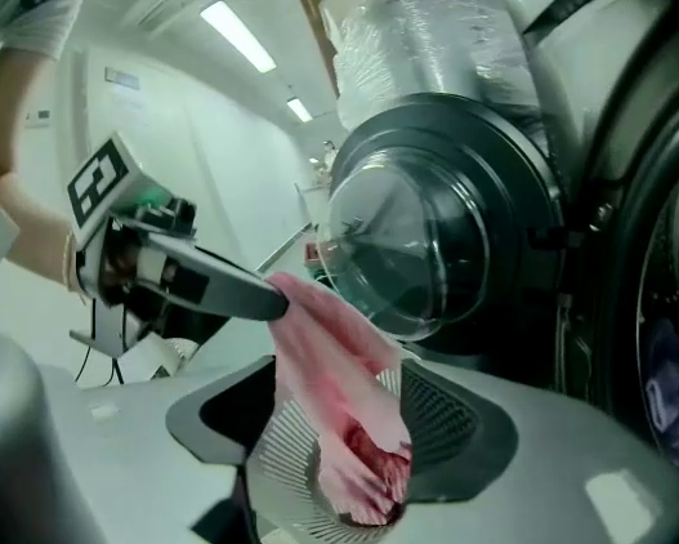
(1) Is the surface at x=358, y=230 at less than 200 millimeters from the camera?
Options: No | Yes
Solution: No
(2) What's the distance between the surface at x=476, y=146 and the surface at x=199, y=183?
Options: 4892 millimeters | 1744 millimeters | 2920 millimeters
Solution: 1744 millimeters
(3) what depth is the surface at x=316, y=272 at
Options: 364 millimeters | 553 millimeters | 239 millimeters | 842 millimeters
Solution: 842 millimeters
(4) Can you tell me whether the surface at x=425, y=261 or the surface at x=226, y=168 is closer to the camera?
Options: the surface at x=425, y=261 | the surface at x=226, y=168
Solution: the surface at x=425, y=261
